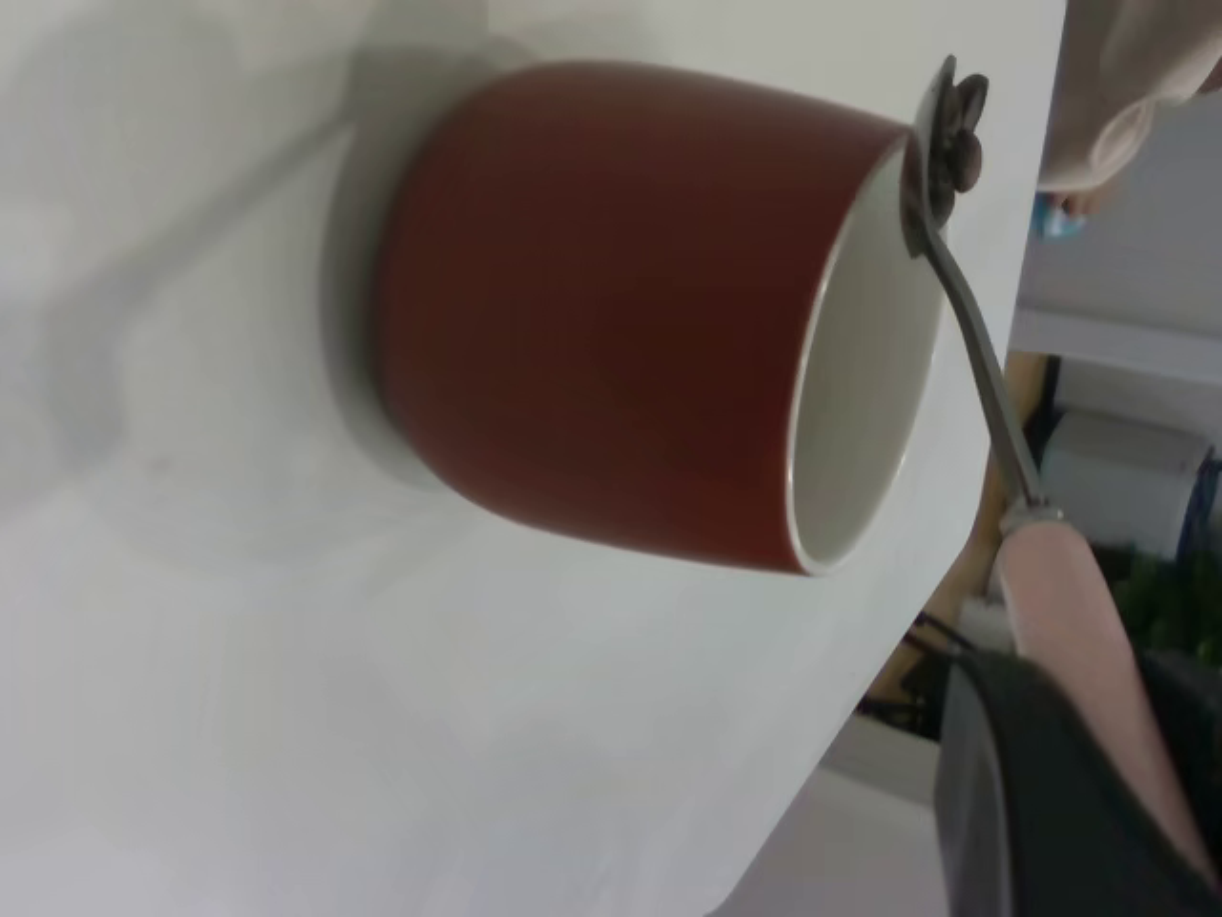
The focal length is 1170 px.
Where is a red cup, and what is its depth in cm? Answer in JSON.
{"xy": [655, 323], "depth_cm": 18.8}
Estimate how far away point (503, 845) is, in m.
0.330
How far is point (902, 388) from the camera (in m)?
0.248
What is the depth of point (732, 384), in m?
0.184
